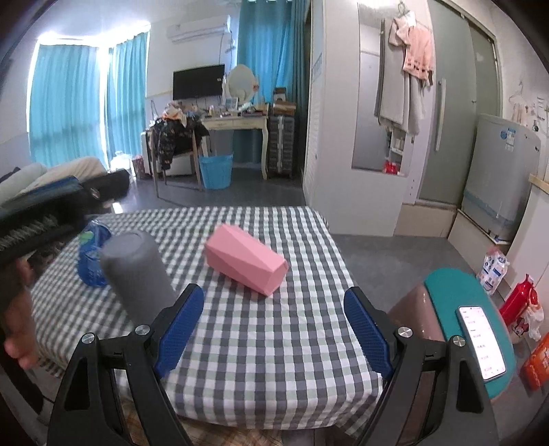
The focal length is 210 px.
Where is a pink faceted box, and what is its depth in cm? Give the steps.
Pixel: (233, 253)
Endpoints: (234, 279), (256, 239)
Span in the image = √((256 - 234)² + (279 - 239)²) = 46 px
Real span ≈ 5.9 cm
Depth = focal length · real span / span in the image = 210 · 5.9 / 46 = 26.9 cm
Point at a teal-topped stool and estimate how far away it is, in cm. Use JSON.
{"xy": [428, 308], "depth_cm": 28.5}
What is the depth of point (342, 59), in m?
0.810
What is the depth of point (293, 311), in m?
0.242
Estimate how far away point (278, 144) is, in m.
2.164
